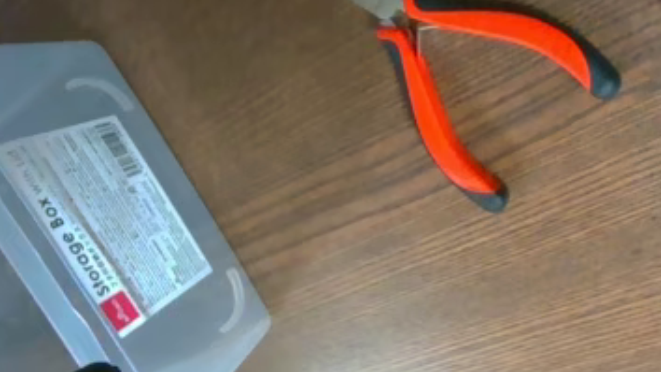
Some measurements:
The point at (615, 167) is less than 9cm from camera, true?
no
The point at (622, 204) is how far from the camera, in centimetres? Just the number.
21.6
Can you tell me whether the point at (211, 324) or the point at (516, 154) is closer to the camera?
point at (516, 154)
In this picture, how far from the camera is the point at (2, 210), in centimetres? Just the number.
22.3
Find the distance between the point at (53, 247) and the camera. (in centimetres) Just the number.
23.1
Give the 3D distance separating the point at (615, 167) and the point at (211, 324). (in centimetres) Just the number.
18.2
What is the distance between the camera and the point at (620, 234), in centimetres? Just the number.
22.1
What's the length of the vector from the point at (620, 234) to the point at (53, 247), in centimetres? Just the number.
20.9
